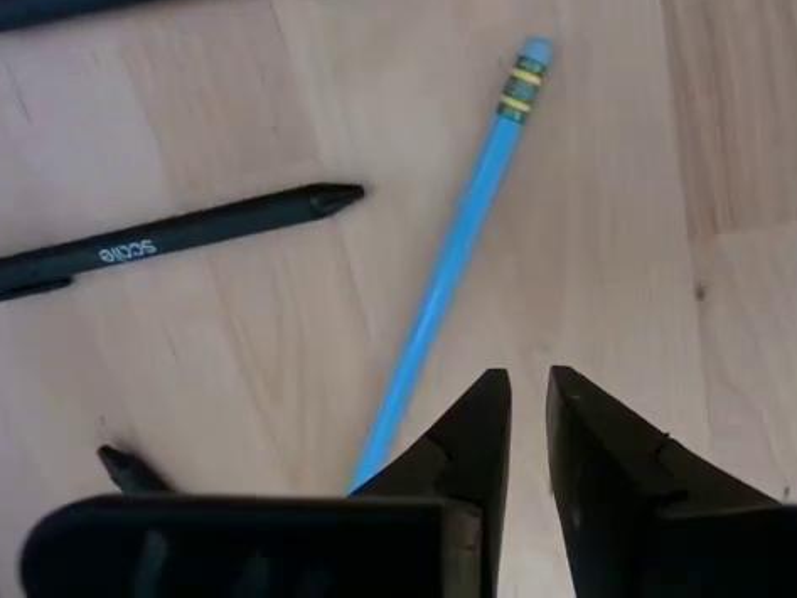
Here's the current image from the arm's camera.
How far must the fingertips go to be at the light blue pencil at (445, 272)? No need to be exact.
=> Distance is 0.05 metres.
